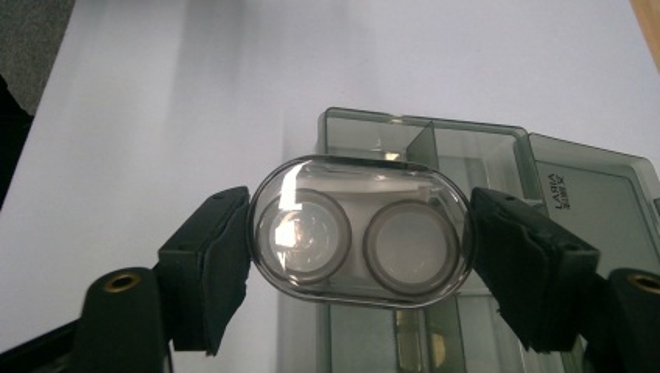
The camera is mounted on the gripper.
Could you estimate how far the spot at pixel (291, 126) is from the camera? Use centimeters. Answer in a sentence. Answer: Looking through the camera, the spot at pixel (291, 126) is about 22.6 centimeters away.
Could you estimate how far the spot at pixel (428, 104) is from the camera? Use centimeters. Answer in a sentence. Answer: Looking through the camera, the spot at pixel (428, 104) is about 25.6 centimeters away.
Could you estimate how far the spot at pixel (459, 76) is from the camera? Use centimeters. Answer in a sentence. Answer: Looking through the camera, the spot at pixel (459, 76) is about 27.2 centimeters away.
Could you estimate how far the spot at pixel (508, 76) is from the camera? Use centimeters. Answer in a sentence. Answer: Looking through the camera, the spot at pixel (508, 76) is about 28.3 centimeters away.
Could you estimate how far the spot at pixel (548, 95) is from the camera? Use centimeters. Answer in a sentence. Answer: Looking through the camera, the spot at pixel (548, 95) is about 28.5 centimeters away.
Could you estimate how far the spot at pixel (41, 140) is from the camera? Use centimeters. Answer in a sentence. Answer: Looking through the camera, the spot at pixel (41, 140) is about 19.1 centimeters away.
